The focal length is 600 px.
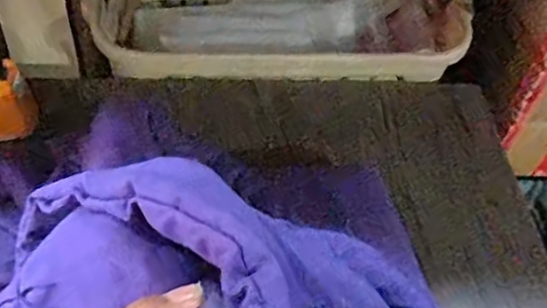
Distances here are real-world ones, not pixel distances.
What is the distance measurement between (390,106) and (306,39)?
185mm

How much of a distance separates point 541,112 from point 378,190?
382mm

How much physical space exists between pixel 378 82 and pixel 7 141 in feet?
1.608

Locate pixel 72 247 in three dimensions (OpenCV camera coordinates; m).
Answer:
(-0.130, 0.059, 0.389)

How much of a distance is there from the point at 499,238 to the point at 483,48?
14.41 inches

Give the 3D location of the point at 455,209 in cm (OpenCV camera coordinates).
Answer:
(21.7, 6.6, 73.8)

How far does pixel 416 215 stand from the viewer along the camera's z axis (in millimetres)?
747

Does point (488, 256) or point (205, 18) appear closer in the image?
point (488, 256)

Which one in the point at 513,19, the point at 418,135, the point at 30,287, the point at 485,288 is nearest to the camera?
the point at 30,287

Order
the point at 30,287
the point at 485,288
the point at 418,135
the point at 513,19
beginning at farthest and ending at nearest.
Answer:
the point at 513,19
the point at 418,135
the point at 485,288
the point at 30,287

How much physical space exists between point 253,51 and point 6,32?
0.372 m

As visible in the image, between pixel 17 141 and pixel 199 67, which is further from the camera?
pixel 199 67

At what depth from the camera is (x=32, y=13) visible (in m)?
0.862

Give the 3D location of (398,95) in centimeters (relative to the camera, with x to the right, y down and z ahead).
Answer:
(17.1, -8.1, 83.3)

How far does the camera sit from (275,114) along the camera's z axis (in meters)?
0.792

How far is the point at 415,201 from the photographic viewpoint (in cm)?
75.3

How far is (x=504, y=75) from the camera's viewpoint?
0.954 metres

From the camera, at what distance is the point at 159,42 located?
0.884 meters

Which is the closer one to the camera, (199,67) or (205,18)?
(199,67)

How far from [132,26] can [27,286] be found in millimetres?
687

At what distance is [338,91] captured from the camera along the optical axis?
2.709 ft

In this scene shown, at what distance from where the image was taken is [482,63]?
0.967 m

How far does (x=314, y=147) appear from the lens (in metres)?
0.753
